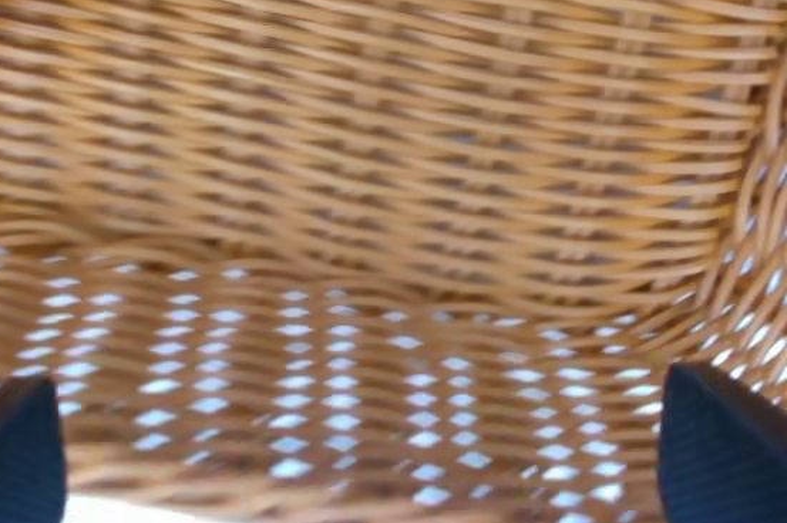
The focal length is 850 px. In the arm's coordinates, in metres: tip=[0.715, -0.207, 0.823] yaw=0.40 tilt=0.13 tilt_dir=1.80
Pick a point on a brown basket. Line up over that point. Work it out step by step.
Brown basket: pixel (357, 166)
Where the gripper would land: (338, 224)
Gap right in the image ≈ 0.005 m
Gap up in the image ≈ 0.014 m
Image right, in the arm's axes = (cos(yaw), sin(yaw)) = (cos(0.40), sin(0.40)) = (0.921, 0.389)
Image up, in the arm's axes = (-sin(yaw), cos(yaw)) = (-0.389, 0.921)
Move = gap right × image right + gap up × image up = 0.005 × (0.921, 0.389) + 0.014 × (-0.389, 0.921) = (-0.001, 0.015) m
New position = tip + move = (0.715, -0.207) + (-0.001, 0.015) = (0.714, -0.192) m
Distance to move = √((-0.001)² + 0.015²) = 0.015 m
Lined up already (within 0.02 m)? 0.015 < 0.02, so yes
